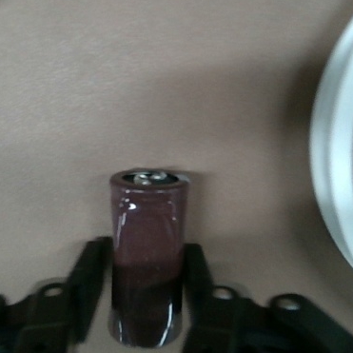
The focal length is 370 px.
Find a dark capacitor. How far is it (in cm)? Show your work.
Position in the image: (149, 257)
Endpoints: (113, 256), (183, 260)
Size in pixels = √((183 - 113)² + (260 - 256)²) = 70 px
Physical size ≈ 2.5 cm
Distance = focal length × physical size / size in pixels = 370 × 2.5 / 70 = 13.2 cm
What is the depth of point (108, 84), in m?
0.15
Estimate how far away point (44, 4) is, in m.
0.15
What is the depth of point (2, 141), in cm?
15.9
